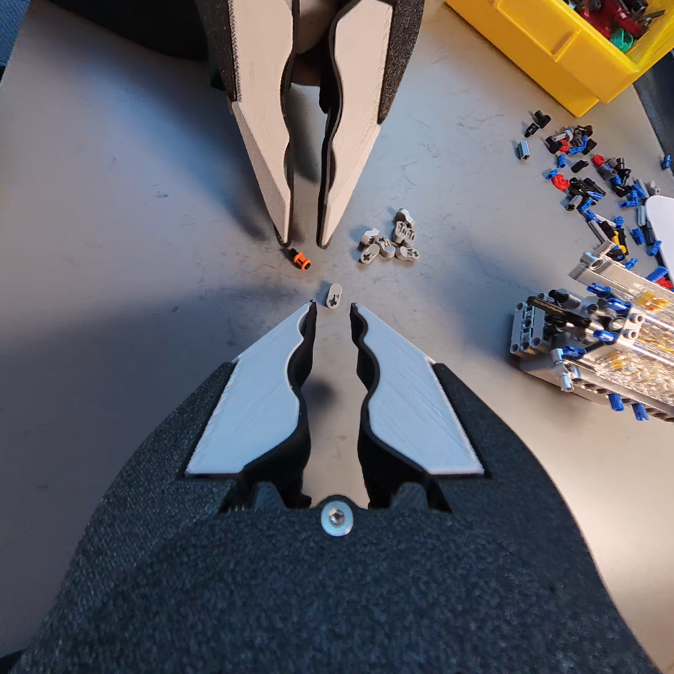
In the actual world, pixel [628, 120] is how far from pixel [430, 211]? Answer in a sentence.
The segment joining pixel [628, 120] and pixel [430, 211] has a length of 0.312 metres.
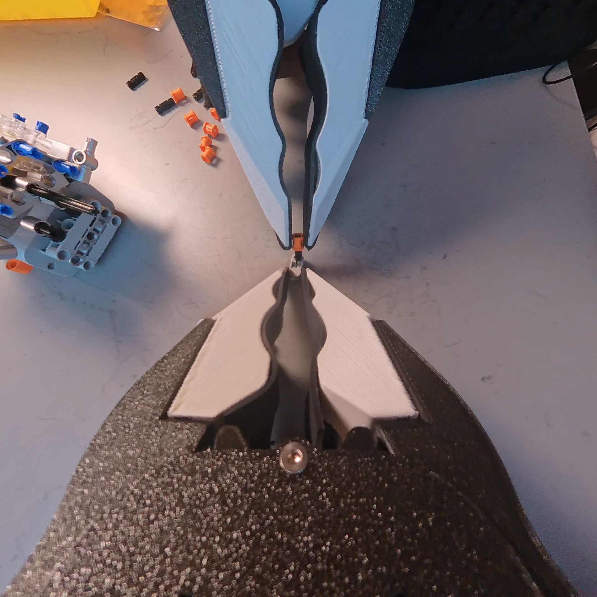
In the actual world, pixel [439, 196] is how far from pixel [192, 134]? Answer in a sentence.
The segment joining pixel [439, 196] and pixel [192, 134] has a length of 0.179 metres.
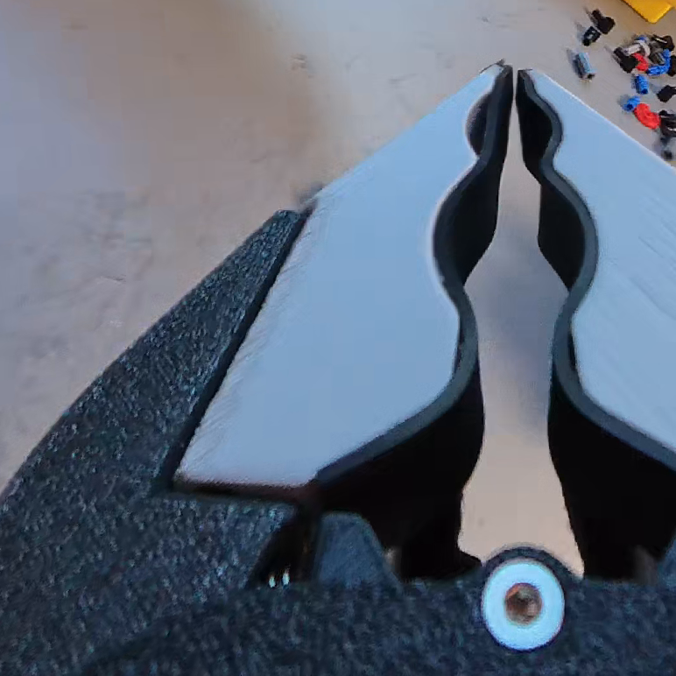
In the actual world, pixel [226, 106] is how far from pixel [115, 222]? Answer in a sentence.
The segment joining pixel [226, 106] and pixel [115, 222] has a length of 0.058 metres.
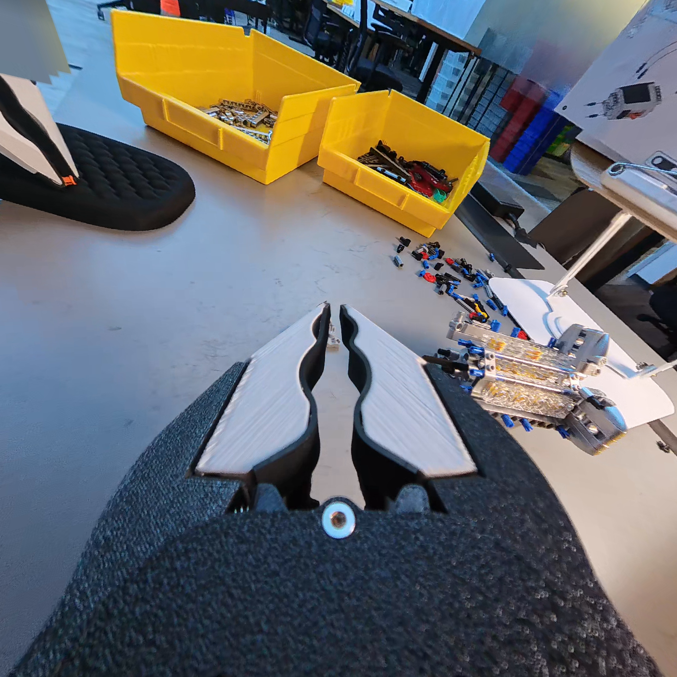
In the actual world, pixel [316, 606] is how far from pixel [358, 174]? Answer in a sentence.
The segment joining pixel [316, 606] and pixel [358, 174] has a length of 0.442 metres.
